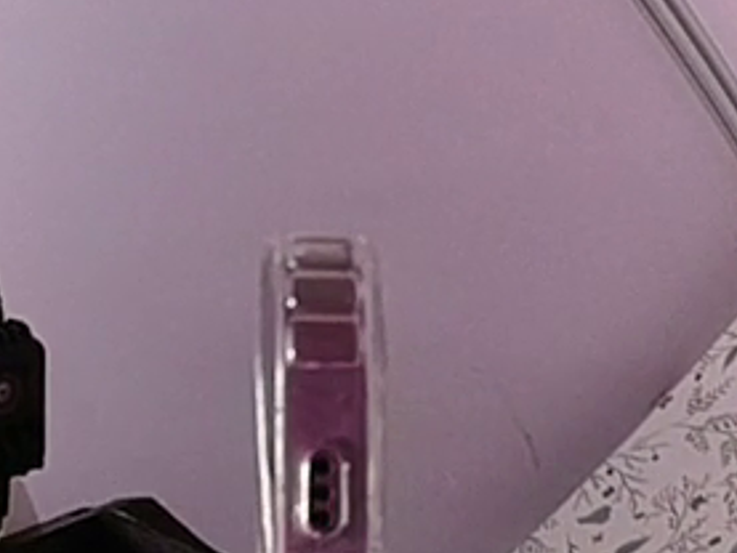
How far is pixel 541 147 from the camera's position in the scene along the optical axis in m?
0.781

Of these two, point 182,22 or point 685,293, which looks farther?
point 685,293

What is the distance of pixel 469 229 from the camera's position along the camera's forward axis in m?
0.769

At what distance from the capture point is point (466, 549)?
31.55 inches

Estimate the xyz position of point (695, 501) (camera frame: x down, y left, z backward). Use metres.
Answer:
(0.167, -0.243, -0.631)

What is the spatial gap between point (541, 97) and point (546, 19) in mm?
69

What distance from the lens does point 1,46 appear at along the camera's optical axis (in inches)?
25.35

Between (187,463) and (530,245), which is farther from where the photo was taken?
(530,245)

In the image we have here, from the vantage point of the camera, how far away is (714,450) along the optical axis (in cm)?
66.0

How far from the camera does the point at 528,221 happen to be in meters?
0.784

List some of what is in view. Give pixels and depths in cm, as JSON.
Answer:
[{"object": "cased phone", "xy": [323, 498], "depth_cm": 7.3}]

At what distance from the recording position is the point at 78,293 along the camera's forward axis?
68.2 centimetres

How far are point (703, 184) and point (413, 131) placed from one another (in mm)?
303

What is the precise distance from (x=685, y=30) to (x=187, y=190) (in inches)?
18.52

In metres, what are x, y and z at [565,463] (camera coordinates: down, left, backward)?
(0.175, -0.184, -0.821)

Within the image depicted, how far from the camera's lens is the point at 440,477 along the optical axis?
0.786 m

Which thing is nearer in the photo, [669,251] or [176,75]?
[176,75]

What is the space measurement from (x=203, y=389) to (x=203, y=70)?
25.5 centimetres
